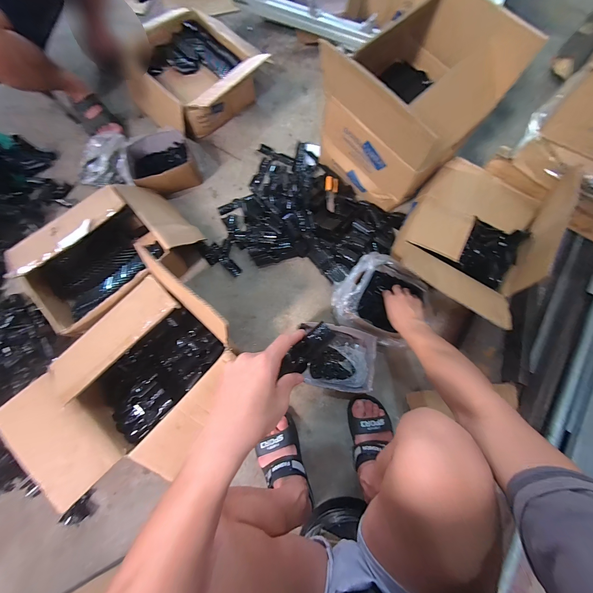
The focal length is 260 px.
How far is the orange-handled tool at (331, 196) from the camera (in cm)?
79.9
